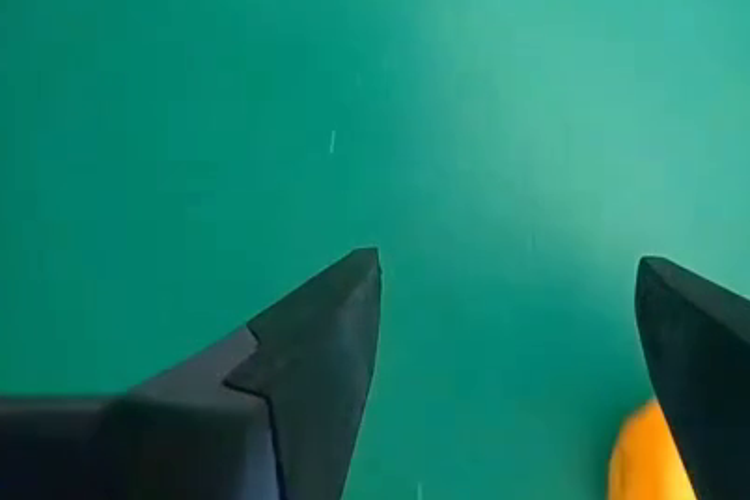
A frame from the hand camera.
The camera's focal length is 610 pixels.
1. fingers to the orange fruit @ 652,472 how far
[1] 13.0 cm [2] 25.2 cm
[1] 13.0 cm
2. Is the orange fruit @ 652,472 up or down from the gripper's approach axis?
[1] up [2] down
[2] down
